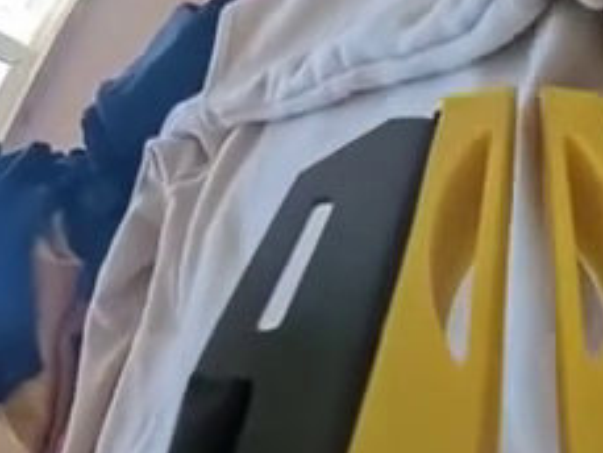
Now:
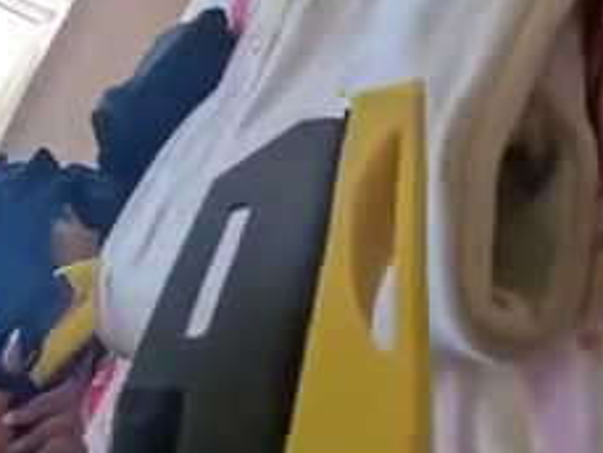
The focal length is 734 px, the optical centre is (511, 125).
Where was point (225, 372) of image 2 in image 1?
on the gripper
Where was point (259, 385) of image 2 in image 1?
on the gripper
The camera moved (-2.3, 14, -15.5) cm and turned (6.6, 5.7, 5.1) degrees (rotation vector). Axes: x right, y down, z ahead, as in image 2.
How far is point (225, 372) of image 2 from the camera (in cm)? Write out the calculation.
In image 1: it moves with the camera, so can't triangulate
Depth by eye ≈ 7.3 cm
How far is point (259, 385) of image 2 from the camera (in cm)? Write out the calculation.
In image 1: it moves with the camera, so can't triangulate
Depth by eye ≈ 7.2 cm
